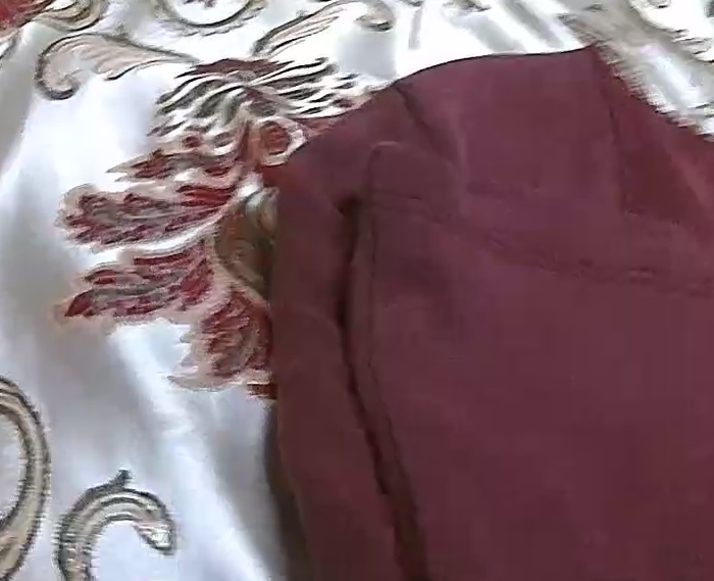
Work out how far the spot at <516, 218> is from the camera's viewpoint.
Options: 11.2 cm | 22.6 cm | 5.5 cm | 45.6 cm
=> 22.6 cm
What's the z-distance of the spot at <596, 218> from the camera?
Options: 23.2 cm | 11.3 cm | 47.7 cm | 5.5 cm
=> 23.2 cm
depth from camera for the spot at <119, 307>
Options: 9.9 cm | 20.7 cm
=> 20.7 cm
At what distance from the camera does the spot at <523, 233> appear?
Options: 22.3 cm | 42.9 cm | 82.5 cm | 11.6 cm
=> 22.3 cm
distance camera the spot at <595, 233>
Options: 22.8 cm | 34.6 cm
=> 22.8 cm
What's the distance from my viewpoint to the spot at <258, 175>?
Options: 24.9 cm | 253.5 cm | 53.9 cm | 116.9 cm
=> 24.9 cm
